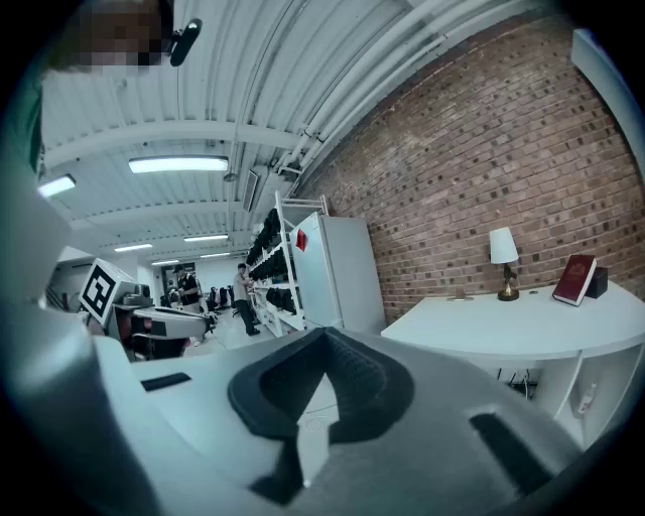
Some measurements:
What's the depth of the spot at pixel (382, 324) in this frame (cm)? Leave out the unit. 123.2
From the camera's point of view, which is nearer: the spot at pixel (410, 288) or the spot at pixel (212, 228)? spot at pixel (410, 288)
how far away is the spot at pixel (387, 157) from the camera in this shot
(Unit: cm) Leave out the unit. 113.3
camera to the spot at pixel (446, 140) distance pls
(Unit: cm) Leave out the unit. 71.8
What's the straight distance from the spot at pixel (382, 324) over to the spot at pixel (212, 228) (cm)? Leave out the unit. 480.8
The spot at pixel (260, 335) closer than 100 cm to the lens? No
